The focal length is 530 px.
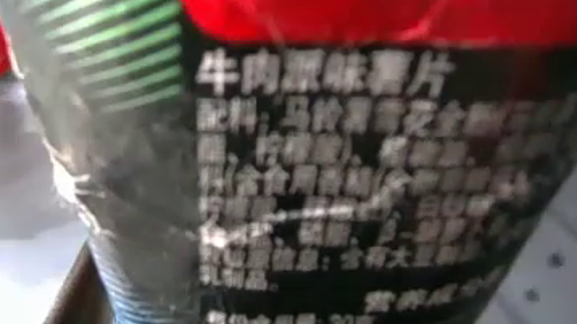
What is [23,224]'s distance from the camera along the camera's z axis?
0.28m

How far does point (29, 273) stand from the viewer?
25.7cm

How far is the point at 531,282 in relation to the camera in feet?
0.77

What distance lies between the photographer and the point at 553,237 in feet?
0.72

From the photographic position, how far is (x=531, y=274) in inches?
9.19
